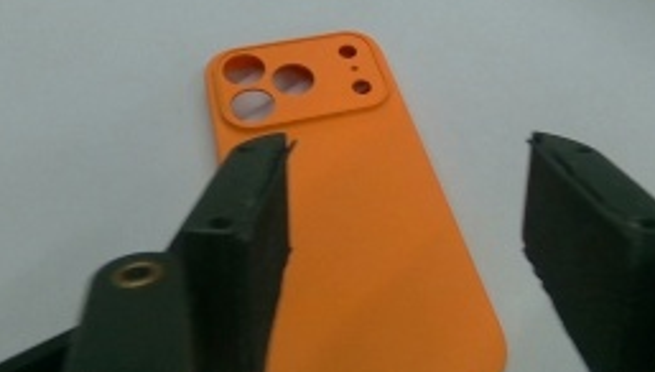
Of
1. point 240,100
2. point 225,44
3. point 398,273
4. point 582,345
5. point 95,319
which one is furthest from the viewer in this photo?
point 225,44

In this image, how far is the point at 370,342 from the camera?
0.581 ft

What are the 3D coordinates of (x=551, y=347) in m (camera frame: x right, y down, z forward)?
(0.074, 0.053, 0.183)

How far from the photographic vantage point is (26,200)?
0.675 feet

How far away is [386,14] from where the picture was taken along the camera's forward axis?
0.261m

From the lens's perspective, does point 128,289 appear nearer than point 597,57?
Yes

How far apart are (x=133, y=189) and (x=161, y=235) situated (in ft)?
0.074

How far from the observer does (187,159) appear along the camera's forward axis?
0.709 feet

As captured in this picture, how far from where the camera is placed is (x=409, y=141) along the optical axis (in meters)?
0.211

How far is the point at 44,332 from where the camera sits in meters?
0.182

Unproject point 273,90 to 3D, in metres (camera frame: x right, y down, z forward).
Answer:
(-0.021, -0.038, 0.220)

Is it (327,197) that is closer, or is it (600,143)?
(327,197)

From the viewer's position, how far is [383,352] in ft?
0.576

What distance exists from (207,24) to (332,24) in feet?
0.190

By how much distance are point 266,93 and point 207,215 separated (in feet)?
0.482

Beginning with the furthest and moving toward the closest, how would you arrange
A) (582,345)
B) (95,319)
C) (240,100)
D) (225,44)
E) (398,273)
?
(225,44) → (240,100) → (398,273) → (582,345) → (95,319)

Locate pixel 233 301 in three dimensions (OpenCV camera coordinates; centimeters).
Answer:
(-1.3, 1.5, 7.6)

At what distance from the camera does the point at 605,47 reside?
254 mm

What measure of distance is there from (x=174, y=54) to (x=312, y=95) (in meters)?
0.070

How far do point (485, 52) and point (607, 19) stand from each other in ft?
0.233

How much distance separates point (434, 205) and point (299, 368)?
7.2 centimetres

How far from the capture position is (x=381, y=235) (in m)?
0.193

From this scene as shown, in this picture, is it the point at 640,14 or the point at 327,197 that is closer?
the point at 327,197
